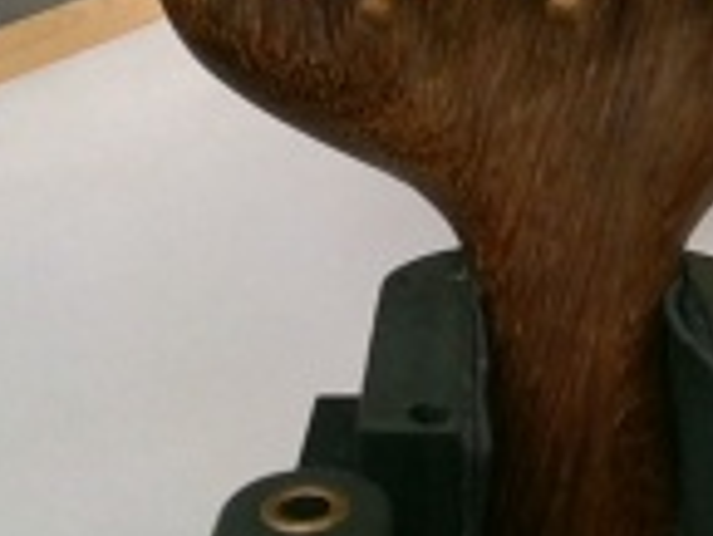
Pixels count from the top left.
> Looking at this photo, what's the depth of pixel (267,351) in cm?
Pixel (267,351) is at a depth of 26.2 cm.
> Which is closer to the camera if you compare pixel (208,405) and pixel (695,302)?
Weighing pixel (208,405) against pixel (695,302) for camera distance, the nearer is pixel (695,302).
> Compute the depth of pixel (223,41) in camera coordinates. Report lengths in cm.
The depth of pixel (223,41) is 9.3 cm.
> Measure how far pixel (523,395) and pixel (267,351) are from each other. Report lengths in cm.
The distance of pixel (523,395) from pixel (267,351) is about 17.8 cm.
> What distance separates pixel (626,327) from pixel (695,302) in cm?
Pixel (626,327) and pixel (695,302) are 0.7 cm apart.
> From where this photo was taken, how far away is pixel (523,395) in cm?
From the look of it, pixel (523,395) is 8.8 cm from the camera.
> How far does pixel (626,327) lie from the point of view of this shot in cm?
Pixel (626,327) has a depth from the camera of 8.7 cm.
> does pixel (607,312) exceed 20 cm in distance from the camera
no
